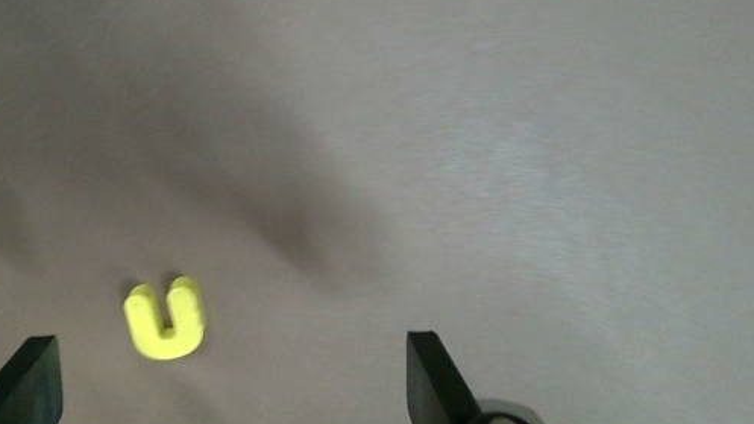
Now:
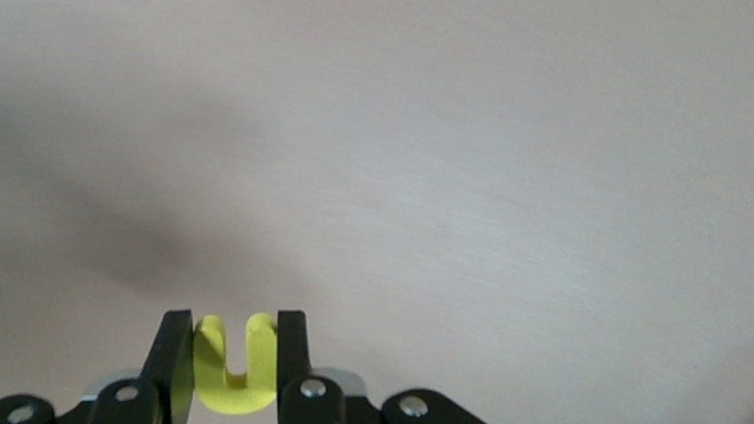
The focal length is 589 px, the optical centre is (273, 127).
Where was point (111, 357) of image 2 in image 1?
[712, 409]
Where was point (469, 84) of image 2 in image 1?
out of view
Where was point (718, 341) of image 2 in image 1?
out of view
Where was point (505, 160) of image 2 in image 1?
out of view
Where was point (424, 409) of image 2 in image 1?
on the gripper
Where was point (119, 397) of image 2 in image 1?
on the gripper
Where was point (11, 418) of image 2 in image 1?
on the gripper
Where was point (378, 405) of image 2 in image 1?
on the gripper
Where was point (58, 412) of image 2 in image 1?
on the gripper
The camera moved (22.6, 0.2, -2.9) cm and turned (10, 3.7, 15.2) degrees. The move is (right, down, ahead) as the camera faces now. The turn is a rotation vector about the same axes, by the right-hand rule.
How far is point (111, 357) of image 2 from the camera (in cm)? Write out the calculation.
Match in image 1: (712, 409)
Lens distortion: small
With the camera's turn undone = (712, 409) rotated by (-10, -3.7, -15.2) degrees = (762, 397)
Disparity in x = 762 − 111 = 651 px
Pixels from centre = 762 − 273 = 489 px
Depth = (focal length × move right − pixels from centre × move ahead) ÷ disparity = (589 × 22.6 − 489 × (-2.9)) ÷ 651 = (13311.4 − (-1418.1)) ÷ 651 = 14729.5 ÷ 651 = 22.6 cm
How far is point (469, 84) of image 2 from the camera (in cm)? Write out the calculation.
Match in image 1: out of view, so can't triangulate
Estimated depth ≈ 23.9 cm
